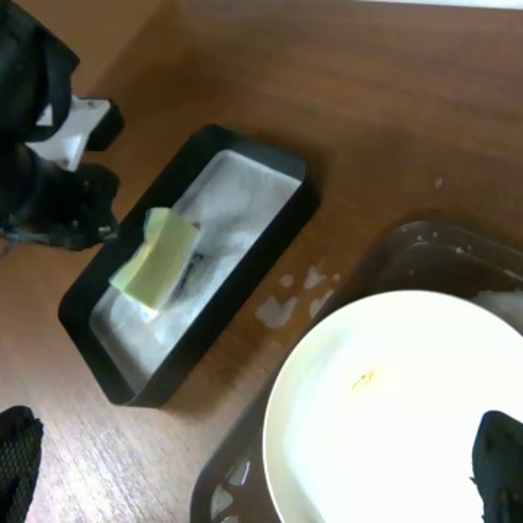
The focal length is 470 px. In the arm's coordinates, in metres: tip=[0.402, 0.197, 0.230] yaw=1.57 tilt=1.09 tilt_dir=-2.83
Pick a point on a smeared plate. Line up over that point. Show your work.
Smeared plate: pixel (411, 362)
Going straight down, the gripper lands at: (464, 520)
Error right in the picture ~ -0.013 m
Error up in the picture ~ 0.096 m
Picture right, in the arm's axes = (cos(yaw), sin(yaw)) = (cos(1.57), sin(1.57)) = (0.001, 1.000)
Picture up, in the arm's axes = (-sin(yaw), cos(yaw)) = (-1.000, 0.001)
Move = error right * picture right + error up * picture up = -0.013 * (0.001, 1.000) + 0.096 * (-1.000, 0.001) = (-0.096, -0.013) m
Target = tip + move = (0.402, 0.197) + (-0.096, -0.013) = (0.306, 0.184) m
Length of the move = sqrt((-0.096)**2 + (-0.013)**2) = 0.097 m
Lined up before the move (within 0.02 m)? 0.097 >= 0.02, so no
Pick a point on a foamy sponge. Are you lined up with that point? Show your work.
Foamy sponge: pixel (147, 278)
Going straight down, the gripper lands at: (464, 520)
Error right in the picture ~ -0.211 m
Error up in the picture ~ 0.189 m
Picture right, in the arm's axes = (cos(yaw), sin(yaw)) = (cos(1.57), sin(1.57)) = (0.001, 1.000)
Picture up, in the arm's axes = (-sin(yaw), cos(yaw)) = (-1.000, 0.001)
Move = error right * picture right + error up * picture up = -0.211 * (0.001, 1.000) + 0.189 * (-1.000, 0.001) = (-0.189, -0.211) m
Target = tip + move = (0.402, 0.197) + (-0.189, -0.211) = (0.213, -0.014) m
Length of the move = sqrt((-0.189)**2 + (-0.211)**2) = 0.283 m
Lined up (within 0.02 m)? 0.283 >= 0.02, so no
